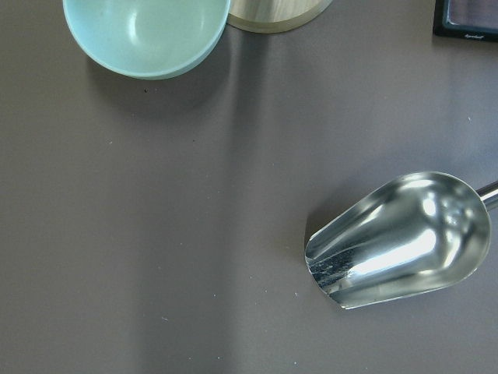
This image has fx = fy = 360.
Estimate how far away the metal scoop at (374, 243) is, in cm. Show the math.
True size ≈ 16.0 cm
Edges: (306, 260), (489, 216)
Apparent size = √((489 - 306)² + (260 - 216)²) = 188 px
Distance from the camera = focal length × true size / apparent size = 360 × 16.0 / 188 = 30.6 cm
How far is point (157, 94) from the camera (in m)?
0.37
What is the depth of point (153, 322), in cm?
36.0
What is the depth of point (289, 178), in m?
0.36
